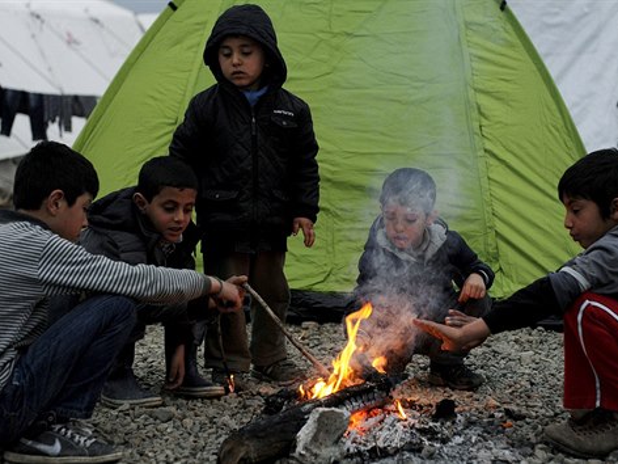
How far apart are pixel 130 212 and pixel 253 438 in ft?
4.30

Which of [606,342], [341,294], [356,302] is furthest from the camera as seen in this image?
[341,294]

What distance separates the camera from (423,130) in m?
6.11

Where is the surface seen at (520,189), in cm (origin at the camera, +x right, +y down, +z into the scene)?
(145, -29, 618)

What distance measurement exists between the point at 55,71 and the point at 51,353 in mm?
14618

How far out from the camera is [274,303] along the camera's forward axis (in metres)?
4.77

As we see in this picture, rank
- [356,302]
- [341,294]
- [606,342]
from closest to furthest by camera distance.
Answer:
1. [606,342]
2. [356,302]
3. [341,294]

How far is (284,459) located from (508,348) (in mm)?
2595

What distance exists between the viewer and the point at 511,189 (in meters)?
6.14

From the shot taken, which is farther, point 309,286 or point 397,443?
point 309,286

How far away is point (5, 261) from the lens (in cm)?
313

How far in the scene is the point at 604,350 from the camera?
3348 mm

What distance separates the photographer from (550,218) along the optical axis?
626cm

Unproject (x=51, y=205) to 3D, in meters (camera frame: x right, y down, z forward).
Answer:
(-0.94, -0.10, 3.30)

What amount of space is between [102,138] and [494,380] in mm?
3330

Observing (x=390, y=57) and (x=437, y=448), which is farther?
(x=390, y=57)

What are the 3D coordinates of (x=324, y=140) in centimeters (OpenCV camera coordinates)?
(10, -62, 614)

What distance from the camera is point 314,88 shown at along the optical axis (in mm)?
6203

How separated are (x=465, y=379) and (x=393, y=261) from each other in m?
0.70

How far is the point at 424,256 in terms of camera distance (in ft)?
14.8

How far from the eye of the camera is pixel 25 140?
602 inches

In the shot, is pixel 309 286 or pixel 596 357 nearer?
pixel 596 357

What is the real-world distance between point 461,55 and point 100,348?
381 centimetres
